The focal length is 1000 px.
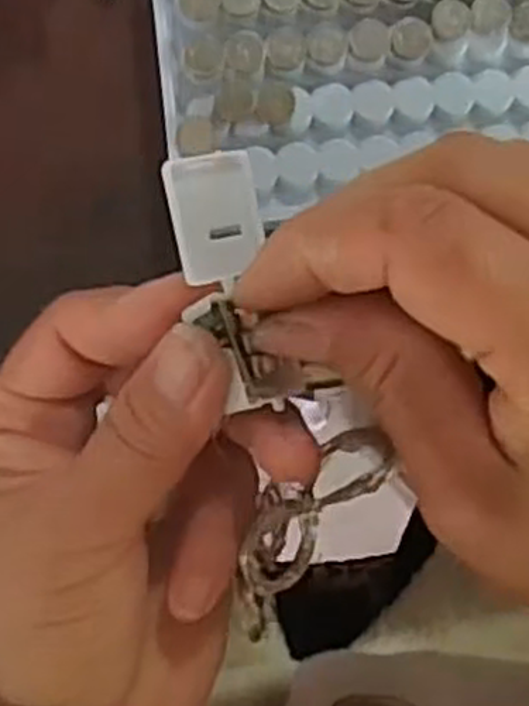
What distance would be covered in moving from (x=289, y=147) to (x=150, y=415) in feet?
0.335

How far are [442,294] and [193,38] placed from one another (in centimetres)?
13.7

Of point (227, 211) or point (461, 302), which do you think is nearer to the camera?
point (461, 302)

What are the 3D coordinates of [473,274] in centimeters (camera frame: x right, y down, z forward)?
(3.6, -1.4, 17.2)

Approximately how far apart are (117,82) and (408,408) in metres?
0.146

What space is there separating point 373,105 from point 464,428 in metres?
0.119

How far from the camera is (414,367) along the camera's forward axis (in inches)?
7.87

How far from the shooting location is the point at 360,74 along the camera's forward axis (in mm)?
280

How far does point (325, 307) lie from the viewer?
0.202 meters

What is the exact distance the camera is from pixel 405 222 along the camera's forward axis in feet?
0.580

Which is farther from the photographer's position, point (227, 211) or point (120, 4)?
point (120, 4)

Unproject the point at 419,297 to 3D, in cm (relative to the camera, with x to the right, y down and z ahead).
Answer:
(2.7, -1.0, 17.8)

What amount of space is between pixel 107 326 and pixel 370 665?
142mm

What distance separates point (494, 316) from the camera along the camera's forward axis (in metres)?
0.172

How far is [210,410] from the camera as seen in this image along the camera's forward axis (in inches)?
8.30

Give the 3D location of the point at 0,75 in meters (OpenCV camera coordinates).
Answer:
(-0.077, -0.081, 0.287)

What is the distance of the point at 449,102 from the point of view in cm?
28.2

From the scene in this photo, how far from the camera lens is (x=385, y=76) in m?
0.281

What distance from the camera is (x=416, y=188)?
18.2cm

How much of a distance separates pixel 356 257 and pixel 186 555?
0.087 meters

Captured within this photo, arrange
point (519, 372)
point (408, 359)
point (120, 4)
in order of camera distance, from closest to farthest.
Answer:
1. point (519, 372)
2. point (408, 359)
3. point (120, 4)

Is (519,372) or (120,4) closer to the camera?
(519,372)

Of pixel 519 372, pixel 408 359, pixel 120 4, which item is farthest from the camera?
pixel 120 4
